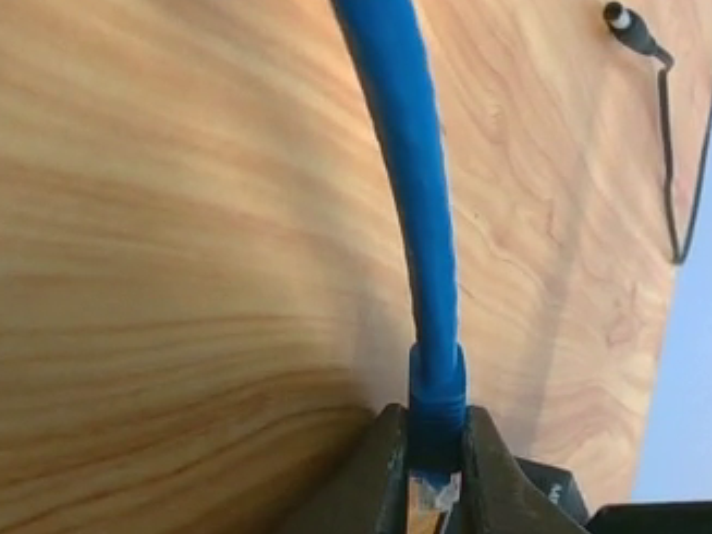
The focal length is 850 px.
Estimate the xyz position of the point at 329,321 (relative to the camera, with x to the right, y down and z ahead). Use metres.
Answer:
(-0.004, 0.008, 0.125)

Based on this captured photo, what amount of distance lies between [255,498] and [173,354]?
3.0 cm

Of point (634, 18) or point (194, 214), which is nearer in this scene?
point (194, 214)

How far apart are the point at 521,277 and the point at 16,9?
15.3 centimetres

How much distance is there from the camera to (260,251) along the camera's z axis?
0.106 metres

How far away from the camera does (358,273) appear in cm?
13.0

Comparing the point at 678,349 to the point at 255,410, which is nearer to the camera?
the point at 255,410

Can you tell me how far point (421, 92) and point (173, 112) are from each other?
2.5cm

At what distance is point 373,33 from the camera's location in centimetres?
8.1

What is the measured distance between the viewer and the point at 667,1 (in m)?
0.318

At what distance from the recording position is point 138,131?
0.085 metres

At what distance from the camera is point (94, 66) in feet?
0.259

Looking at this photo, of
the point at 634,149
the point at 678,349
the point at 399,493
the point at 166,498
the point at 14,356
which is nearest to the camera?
the point at 14,356

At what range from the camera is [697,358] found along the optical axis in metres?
0.525

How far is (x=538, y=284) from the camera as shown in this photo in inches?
8.77

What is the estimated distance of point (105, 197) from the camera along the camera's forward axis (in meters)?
0.082

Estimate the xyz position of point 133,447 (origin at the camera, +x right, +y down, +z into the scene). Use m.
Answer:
(-0.023, 0.019, 0.091)

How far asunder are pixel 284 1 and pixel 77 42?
3.2 cm

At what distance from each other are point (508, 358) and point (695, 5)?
25.1 centimetres

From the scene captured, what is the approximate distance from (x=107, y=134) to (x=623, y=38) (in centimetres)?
19.8

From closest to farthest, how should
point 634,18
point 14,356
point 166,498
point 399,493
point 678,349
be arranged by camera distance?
point 14,356 → point 166,498 → point 399,493 → point 634,18 → point 678,349

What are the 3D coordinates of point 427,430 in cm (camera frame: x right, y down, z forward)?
(1.2, 2.7, 13.8)

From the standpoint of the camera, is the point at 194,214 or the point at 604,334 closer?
the point at 194,214
